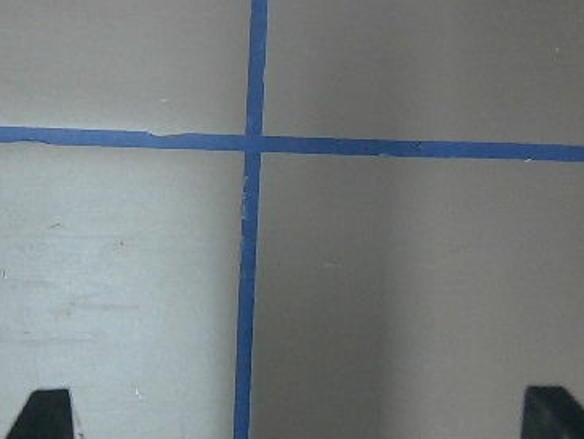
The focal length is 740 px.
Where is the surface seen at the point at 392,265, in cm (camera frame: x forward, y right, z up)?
(47.3, 6.3, -2.9)

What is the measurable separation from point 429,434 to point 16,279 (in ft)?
0.923

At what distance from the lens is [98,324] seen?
461 millimetres

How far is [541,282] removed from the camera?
0.480 metres

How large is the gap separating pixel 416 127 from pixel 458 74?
0.132ft

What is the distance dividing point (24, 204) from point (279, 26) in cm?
19.1

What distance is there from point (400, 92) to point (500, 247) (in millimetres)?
116

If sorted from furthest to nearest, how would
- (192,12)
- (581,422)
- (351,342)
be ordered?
1. (351,342)
2. (192,12)
3. (581,422)

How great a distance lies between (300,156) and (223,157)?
4.8 cm

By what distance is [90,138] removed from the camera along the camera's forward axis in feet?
1.471

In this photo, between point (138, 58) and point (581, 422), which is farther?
point (138, 58)

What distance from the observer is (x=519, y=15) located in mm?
464

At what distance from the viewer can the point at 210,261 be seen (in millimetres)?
463

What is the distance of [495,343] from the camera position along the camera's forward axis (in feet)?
1.581

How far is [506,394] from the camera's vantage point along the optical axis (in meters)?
0.485

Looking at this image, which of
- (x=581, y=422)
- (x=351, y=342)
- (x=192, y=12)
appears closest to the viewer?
(x=581, y=422)

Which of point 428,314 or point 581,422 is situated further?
point 428,314

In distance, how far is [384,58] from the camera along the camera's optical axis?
0.460 metres

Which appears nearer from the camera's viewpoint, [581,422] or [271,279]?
[581,422]

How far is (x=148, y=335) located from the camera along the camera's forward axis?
46.4 cm

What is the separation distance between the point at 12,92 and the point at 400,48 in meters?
0.238

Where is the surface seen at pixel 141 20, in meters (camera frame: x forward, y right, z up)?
(0.445, -0.091, 0.120)

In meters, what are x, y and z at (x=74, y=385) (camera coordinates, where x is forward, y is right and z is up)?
(0.464, -0.139, -0.106)
